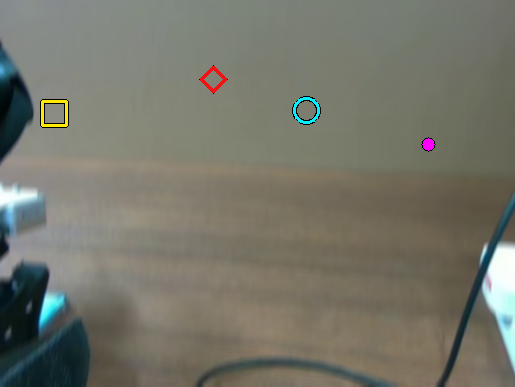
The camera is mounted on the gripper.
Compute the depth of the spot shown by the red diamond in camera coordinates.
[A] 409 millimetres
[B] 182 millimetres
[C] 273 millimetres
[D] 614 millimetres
D

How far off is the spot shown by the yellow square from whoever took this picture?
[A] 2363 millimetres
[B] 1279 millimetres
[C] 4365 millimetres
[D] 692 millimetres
D

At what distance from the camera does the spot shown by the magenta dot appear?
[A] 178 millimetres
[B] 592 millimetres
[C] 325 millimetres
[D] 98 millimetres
B

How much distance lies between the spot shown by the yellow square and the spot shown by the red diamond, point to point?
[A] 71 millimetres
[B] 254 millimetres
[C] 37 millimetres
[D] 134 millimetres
B

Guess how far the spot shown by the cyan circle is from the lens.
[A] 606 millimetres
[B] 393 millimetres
A

